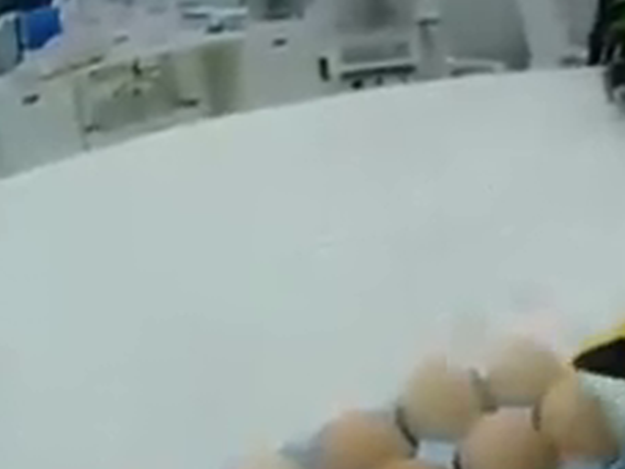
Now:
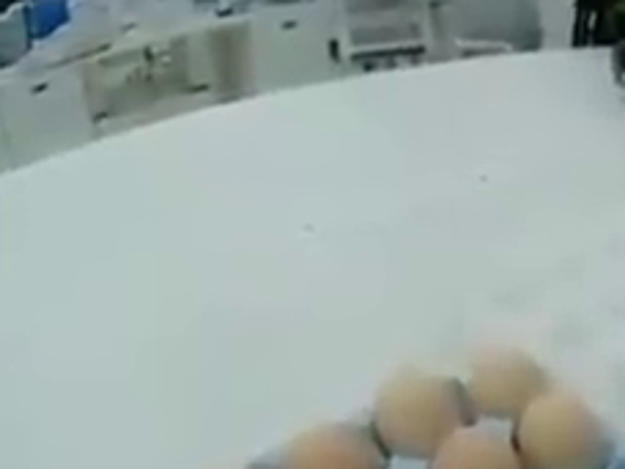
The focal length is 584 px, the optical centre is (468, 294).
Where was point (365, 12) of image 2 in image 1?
[355, 30]
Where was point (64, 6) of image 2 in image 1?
[55, 18]
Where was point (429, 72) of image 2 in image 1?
[422, 89]
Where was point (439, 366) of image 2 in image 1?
[458, 357]
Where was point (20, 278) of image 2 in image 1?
[24, 279]
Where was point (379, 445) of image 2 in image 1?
[405, 432]
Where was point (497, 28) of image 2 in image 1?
[486, 47]
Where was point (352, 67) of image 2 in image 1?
[341, 84]
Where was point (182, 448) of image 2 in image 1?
[200, 442]
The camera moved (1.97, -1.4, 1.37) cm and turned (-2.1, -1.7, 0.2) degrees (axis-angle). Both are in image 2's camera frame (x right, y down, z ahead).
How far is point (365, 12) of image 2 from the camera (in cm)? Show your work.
In image 1: (355, 30)
Lens distortion: too large to triangulate
Depth by eye: about 264.2 cm
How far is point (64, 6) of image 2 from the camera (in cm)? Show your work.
In image 1: (55, 18)
Lens distortion: too large to triangulate
Depth by eye: about 242.4 cm
